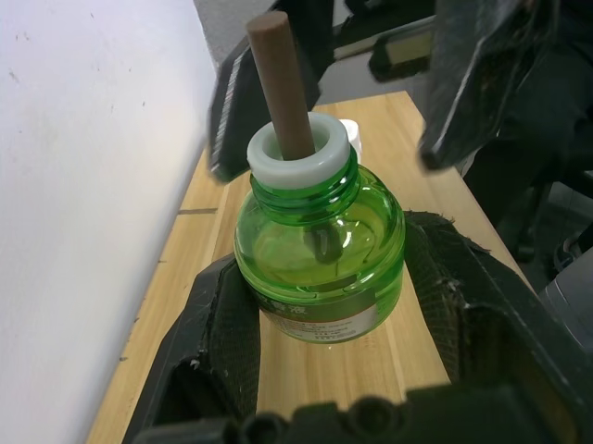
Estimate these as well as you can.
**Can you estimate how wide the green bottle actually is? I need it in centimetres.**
3.8

